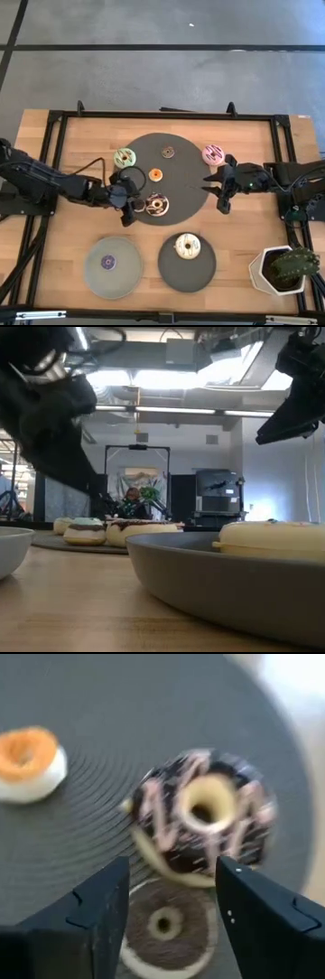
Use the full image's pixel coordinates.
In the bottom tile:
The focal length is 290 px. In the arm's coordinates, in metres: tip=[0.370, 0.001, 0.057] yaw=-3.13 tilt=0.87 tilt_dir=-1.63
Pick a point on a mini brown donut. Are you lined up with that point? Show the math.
Mini brown donut: at (165, 924)
Going straight down, the gripper lands at: (149, 906)
Offset right in the picture ≈ 0.009 m
Offset up in the picture ≈ -0.008 m
Picture right, in the arm's axes = (cos(yaw), sin(yaw)) = (cos(-3.13), sin(-3.13)) = (-1.000, -0.012)
Picture up, in the arm's axes = (-sin(yaw), cos(yaw)) = (0.012, -1.000)
Move = offset right · picture right + offset up · picture up = 0.009 · (-1.000, -0.012) + (-0.008) · (0.012, -1.000) = (-0.009, 0.008) m
Goal = tip + move = (0.370, 0.001) + (-0.009, 0.008) = (0.361, 0.009) m
Length of the move = √((-0.009)² + 0.008²) = 0.012 m
Lined up (within 0.02 m)? 0.012 < 0.02, so yes
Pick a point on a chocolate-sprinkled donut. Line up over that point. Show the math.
Chocolate-sprinkled donut: at (202, 823)
Going straight down, the gripper lands at: (149, 906)
Offset right in the picture ≈ 0.026 m
Offset up in the picture ≈ 0.039 m
Picture right, in the arm's axes = (cos(yaw), sin(yaw)) = (cos(-3.13), sin(-3.13)) = (-1.000, -0.012)
Picture up, in the arm's axes = (-sin(yaw), cos(yaw)) = (0.012, -1.000)
Move = offset right · picture right + offset up · picture up = 0.026 · (-1.000, -0.012) + 0.039 · (0.012, -1.000) = (-0.026, -0.039) m
Goal = tip + move = (0.370, 0.001) + (-0.026, -0.039) = (0.344, -0.038) m
Length of the move = √((-0.026)² + (-0.039)²) = 0.047 m
Already lined up (within 0.02 m)? 0.047 ≥ 0.02, so no
